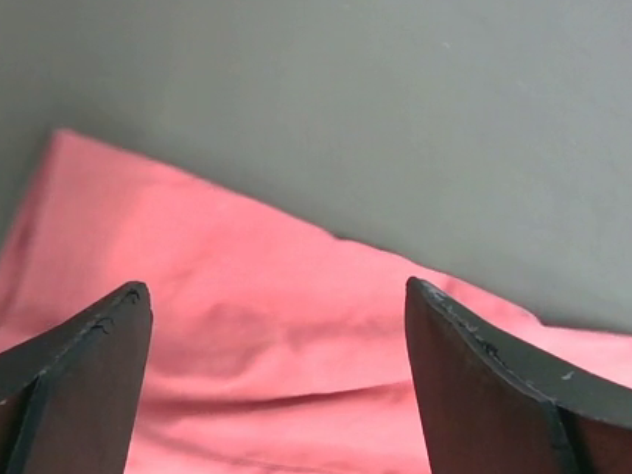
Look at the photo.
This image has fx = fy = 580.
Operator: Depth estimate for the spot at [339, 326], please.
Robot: I'd estimate 278 mm.
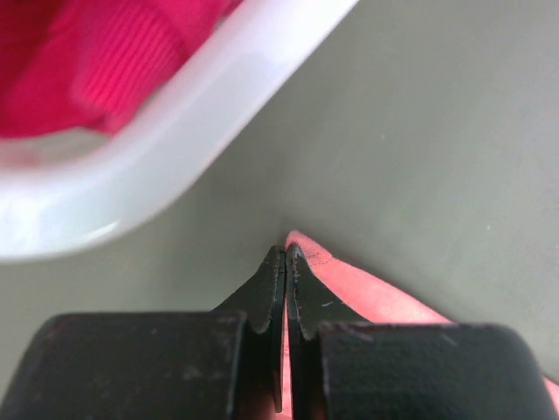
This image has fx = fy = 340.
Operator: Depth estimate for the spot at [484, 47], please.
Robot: I'd estimate 182 mm.
